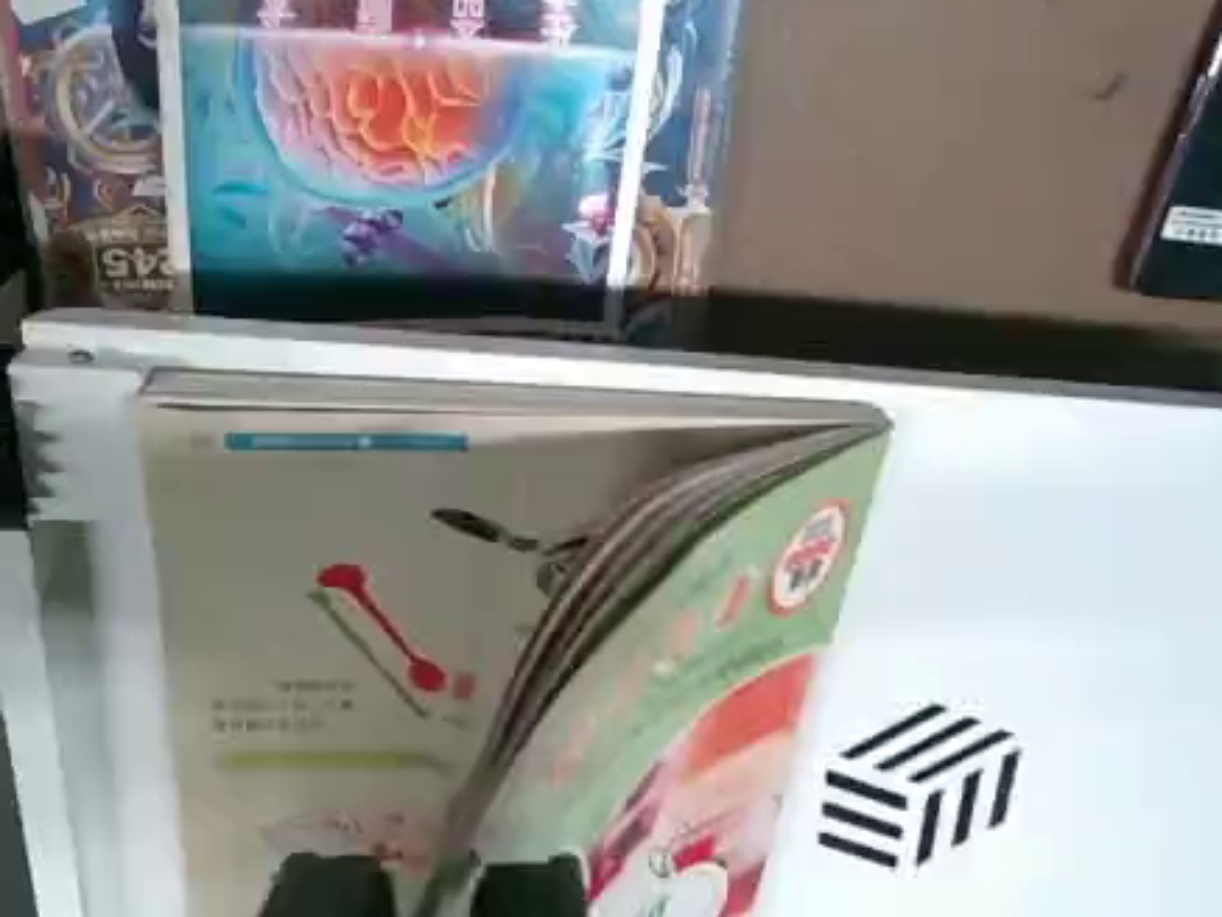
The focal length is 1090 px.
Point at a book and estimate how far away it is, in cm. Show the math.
Location: (446, 104)
Opposite edges: (166, 114), (725, 114)
Size in the image = 725 - 166 = 559 px
True size ≈ 16.4 cm
Distance = focal length · true size / size in the image = 1090 · 16.4 / 559 = 32.0 cm
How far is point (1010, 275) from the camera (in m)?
0.367
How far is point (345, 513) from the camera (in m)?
0.248
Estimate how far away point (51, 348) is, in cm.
23.5
